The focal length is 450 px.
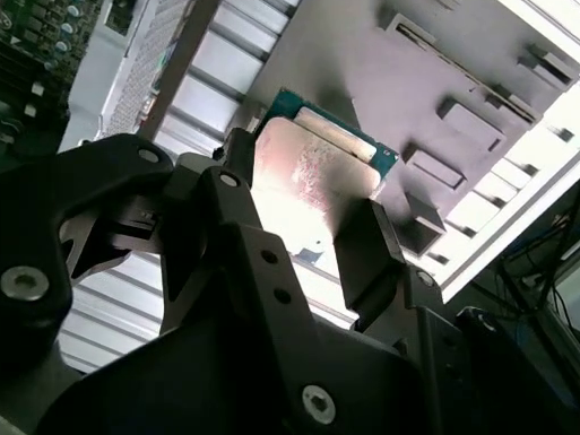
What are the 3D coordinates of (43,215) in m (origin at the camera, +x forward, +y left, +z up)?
(0.078, 0.044, 0.000)

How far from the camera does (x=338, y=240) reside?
16.1cm

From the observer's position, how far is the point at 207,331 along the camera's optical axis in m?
0.078

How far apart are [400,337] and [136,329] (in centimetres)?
47.7

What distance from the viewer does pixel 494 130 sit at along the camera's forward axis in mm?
373

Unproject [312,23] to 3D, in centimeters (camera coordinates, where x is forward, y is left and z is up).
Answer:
(34.1, -1.7, 14.9)

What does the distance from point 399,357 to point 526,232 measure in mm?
1495

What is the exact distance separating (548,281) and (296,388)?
4.263ft

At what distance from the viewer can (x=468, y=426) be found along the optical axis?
76 mm

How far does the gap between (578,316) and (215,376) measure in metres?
1.691

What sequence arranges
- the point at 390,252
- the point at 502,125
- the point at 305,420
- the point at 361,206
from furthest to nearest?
the point at 502,125 > the point at 361,206 > the point at 390,252 > the point at 305,420

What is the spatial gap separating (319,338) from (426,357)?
0.025 m

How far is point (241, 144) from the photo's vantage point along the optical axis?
0.458 ft

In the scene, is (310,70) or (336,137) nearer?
(336,137)

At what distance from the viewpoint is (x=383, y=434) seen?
7.3 cm

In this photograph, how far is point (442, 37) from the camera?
0.346 meters

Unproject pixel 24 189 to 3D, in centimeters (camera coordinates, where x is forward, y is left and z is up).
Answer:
(8.1, 4.9, 0.5)

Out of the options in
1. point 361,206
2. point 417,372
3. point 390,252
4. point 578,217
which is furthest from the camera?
point 578,217

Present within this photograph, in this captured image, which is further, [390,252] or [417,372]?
[390,252]

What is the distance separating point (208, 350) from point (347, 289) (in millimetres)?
76

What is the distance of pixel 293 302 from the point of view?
0.082 meters

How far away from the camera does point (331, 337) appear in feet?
0.285

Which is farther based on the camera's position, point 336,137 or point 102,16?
point 102,16
